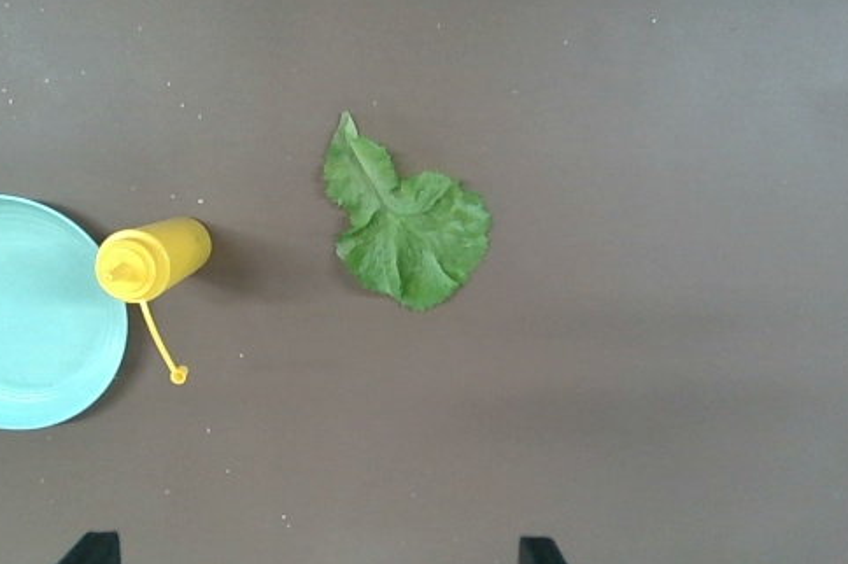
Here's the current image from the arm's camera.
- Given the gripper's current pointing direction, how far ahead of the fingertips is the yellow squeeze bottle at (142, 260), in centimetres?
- ~26.8 centimetres.
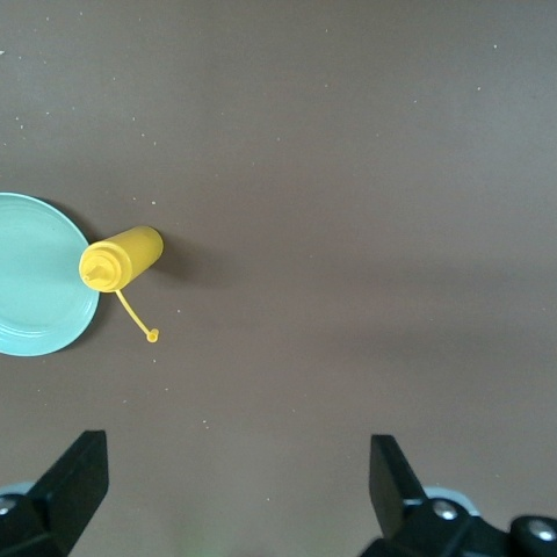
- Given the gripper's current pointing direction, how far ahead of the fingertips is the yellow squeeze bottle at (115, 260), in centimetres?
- ~24.0 centimetres.
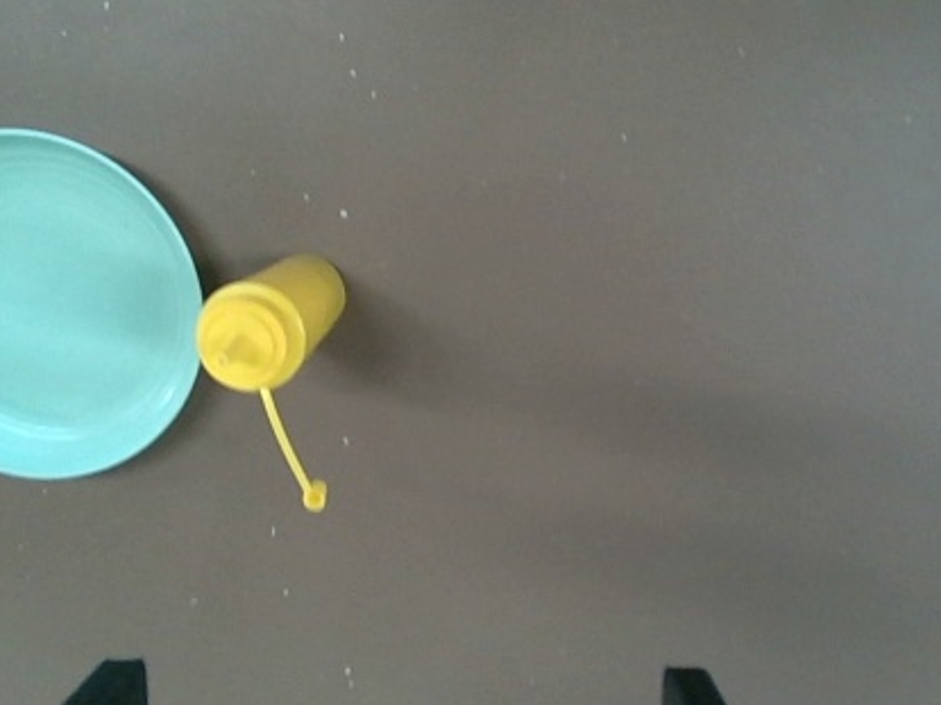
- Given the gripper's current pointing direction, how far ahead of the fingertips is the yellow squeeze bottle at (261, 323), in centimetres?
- ~20.6 centimetres.
